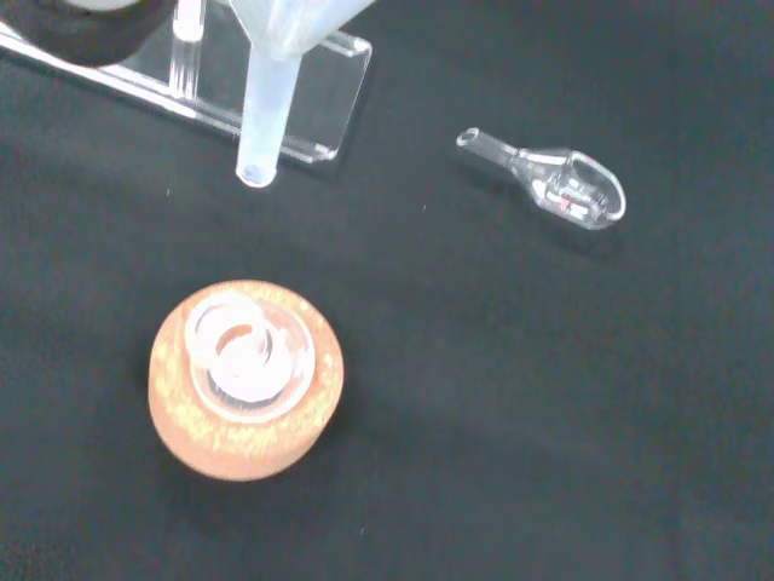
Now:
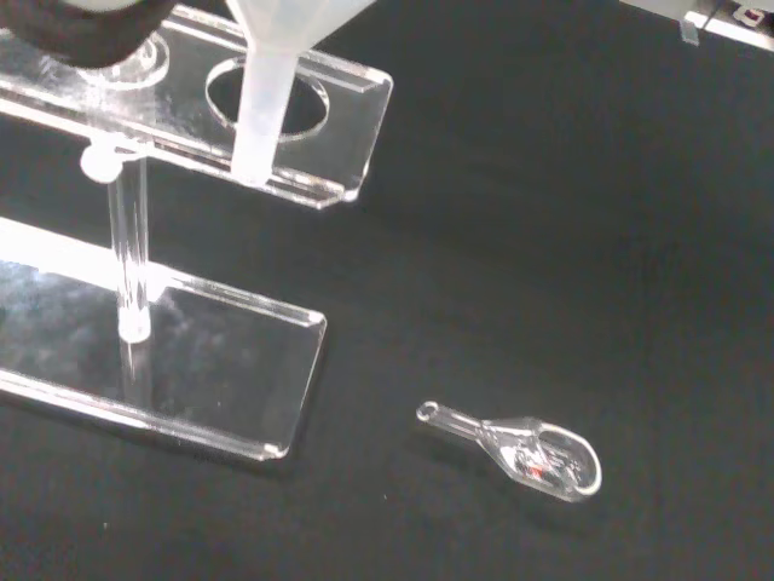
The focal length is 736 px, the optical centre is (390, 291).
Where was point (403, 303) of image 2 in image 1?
[444, 47]
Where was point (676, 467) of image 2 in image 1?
[691, 217]
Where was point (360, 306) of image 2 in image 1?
[403, 44]
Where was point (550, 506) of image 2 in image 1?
[575, 233]
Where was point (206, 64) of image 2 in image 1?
out of view
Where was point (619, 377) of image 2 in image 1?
[645, 137]
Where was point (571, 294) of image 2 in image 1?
[605, 62]
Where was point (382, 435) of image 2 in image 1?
[422, 156]
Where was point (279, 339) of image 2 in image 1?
[325, 61]
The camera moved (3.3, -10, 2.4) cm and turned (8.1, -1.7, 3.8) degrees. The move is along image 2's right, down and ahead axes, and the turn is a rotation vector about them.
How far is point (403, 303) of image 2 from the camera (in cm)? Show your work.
Same point in image 1: (444, 47)
Lens distortion: small
With the camera's turn undone = (444, 47) rotated by (-8.1, 1.7, -3.8) degrees = (451, 154)
Parallax in y = 154 - 303 = -149 px
Pixels from centre = 154 - 291 = -137 px
Depth = (focal length * move down - pixels from centre * move ahead) / parallax = (736 * (-10) - (-137) * 2.4) / (-149) = (-7360 - (-328.8)) / (-149) = -7031.2 / (-149) = 47.2 cm
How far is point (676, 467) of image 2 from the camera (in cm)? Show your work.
Same point in image 1: (691, 217)
Lens distortion: small
With the camera's turn undone = (691, 217) rotated by (-8.1, 1.7, -3.8) degrees = (713, 300)
Parallax in y = 300 - 467 = -167 px
Pixels from centre = 300 - 291 = 9 px
Depth = (focal length * move down - pixels from centre * move ahead) / parallax = (736 * (-10) - 9 * 2.4) / (-167) = (-7360 - 21.6) / (-167) = -7381.6 / (-167) = 44.2 cm
